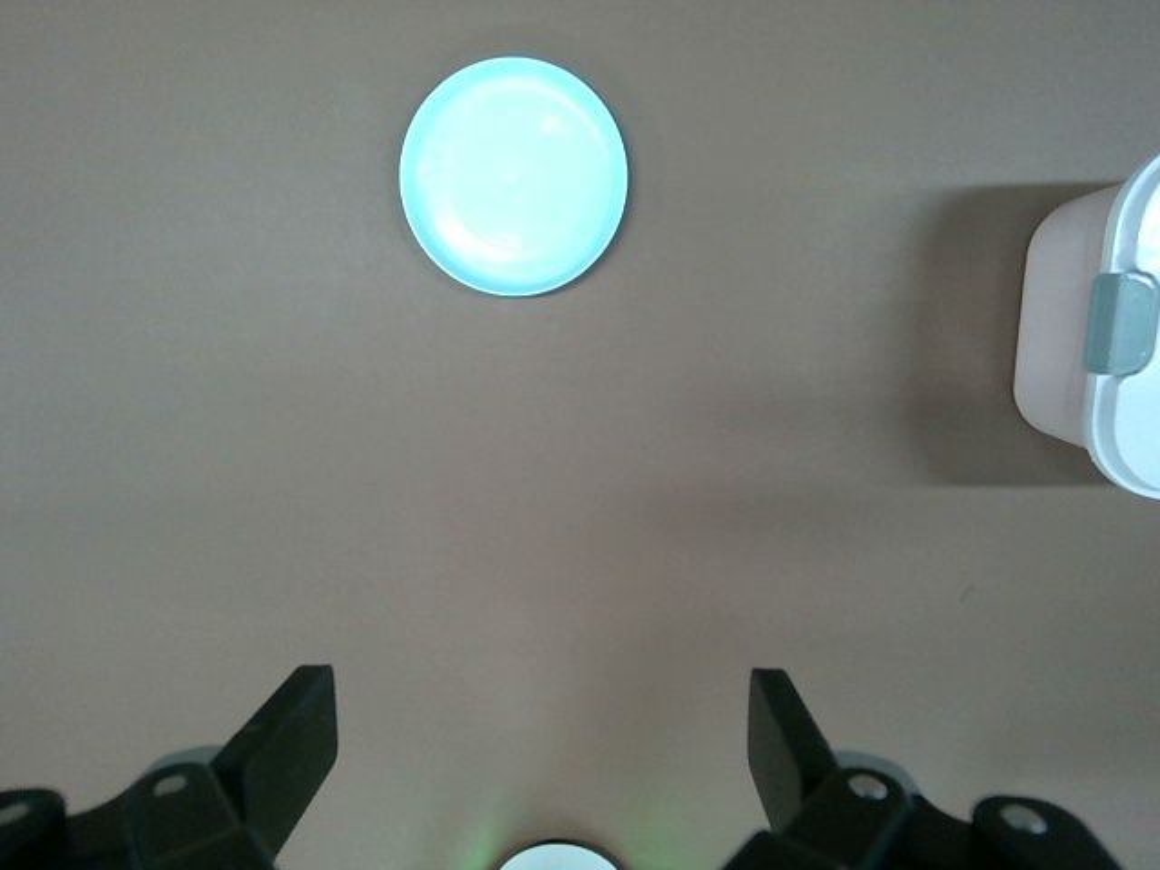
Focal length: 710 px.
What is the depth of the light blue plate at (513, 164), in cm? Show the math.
True span ≈ 18.6 cm
Edge pixels: (513, 58), (513, 296)
Span in pixels = 296 − 58 = 238 px
Distance = focal length × true span / span in pixels = 710 × 18.6 / 238 = 55.5 cm
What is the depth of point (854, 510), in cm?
63.1
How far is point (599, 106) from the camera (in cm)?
55.9
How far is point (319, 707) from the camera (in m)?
0.14
